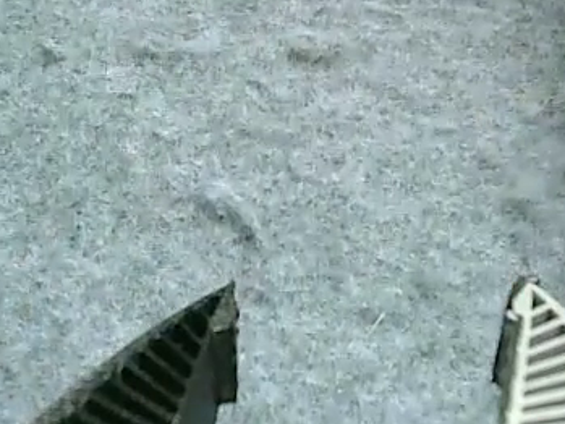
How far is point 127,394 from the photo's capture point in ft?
0.331

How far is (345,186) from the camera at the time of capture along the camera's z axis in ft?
0.598

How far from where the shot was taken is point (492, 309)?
0.171 m

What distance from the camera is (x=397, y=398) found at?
0.166m

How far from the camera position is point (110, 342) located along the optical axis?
0.573 ft

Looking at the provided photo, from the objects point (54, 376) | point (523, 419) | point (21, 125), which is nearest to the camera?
point (523, 419)

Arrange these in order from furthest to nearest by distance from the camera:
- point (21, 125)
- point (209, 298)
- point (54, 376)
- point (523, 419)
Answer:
point (21, 125)
point (54, 376)
point (209, 298)
point (523, 419)

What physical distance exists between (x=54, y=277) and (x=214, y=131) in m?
0.054

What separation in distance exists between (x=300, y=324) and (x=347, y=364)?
0.047 feet

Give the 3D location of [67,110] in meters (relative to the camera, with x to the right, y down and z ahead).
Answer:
(-0.057, -0.027, 0.194)

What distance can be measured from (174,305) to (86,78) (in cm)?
6.7

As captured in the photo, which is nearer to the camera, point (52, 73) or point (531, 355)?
point (531, 355)

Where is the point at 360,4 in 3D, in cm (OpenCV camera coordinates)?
(2.1, -5.6, 19.8)

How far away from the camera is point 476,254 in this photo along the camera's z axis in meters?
0.175

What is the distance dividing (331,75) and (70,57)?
7.1cm

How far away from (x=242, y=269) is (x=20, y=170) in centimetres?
6.4

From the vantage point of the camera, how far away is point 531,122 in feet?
0.604

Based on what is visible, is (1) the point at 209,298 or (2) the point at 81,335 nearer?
(1) the point at 209,298

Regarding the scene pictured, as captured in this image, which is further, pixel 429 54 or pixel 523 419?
pixel 429 54

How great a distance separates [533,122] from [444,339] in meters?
0.060

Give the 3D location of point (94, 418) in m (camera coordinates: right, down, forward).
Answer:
(-0.025, 0.027, 0.096)

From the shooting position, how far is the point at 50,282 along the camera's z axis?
0.180 metres

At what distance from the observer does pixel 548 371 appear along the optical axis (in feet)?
0.329
